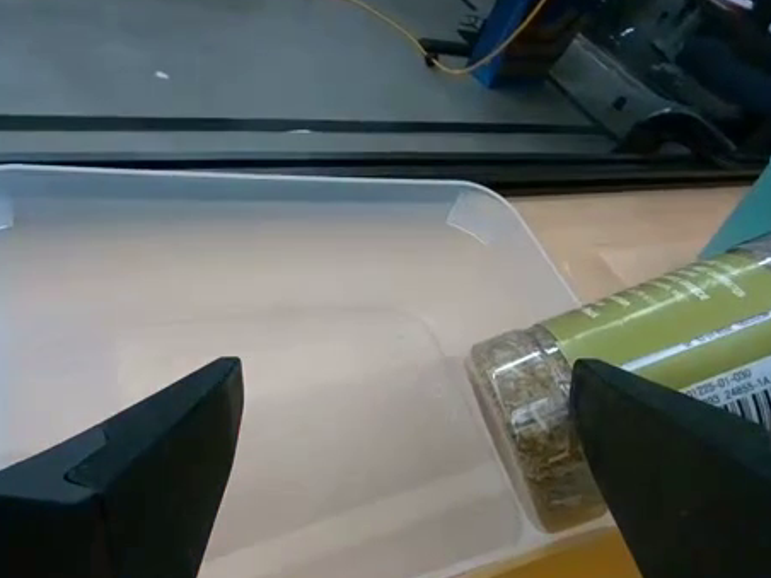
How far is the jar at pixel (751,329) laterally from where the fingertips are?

2.9 in right

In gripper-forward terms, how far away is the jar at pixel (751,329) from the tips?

0.3 in

